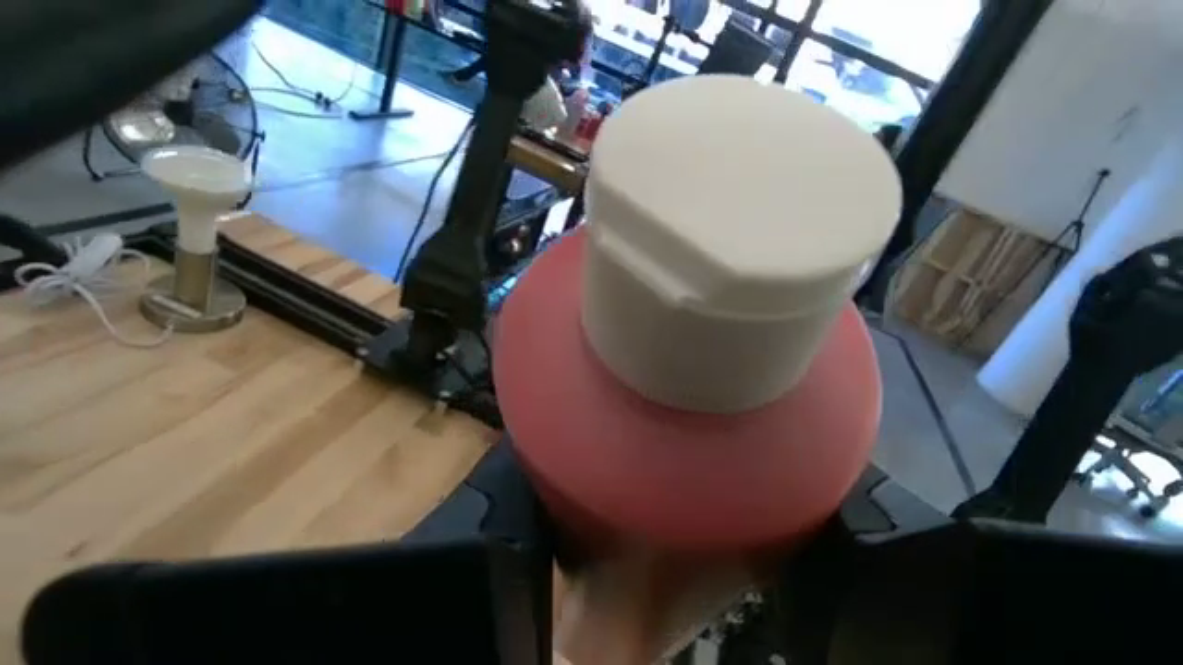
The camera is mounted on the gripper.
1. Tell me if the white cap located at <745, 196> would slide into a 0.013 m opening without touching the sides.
nope
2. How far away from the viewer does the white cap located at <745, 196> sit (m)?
0.059
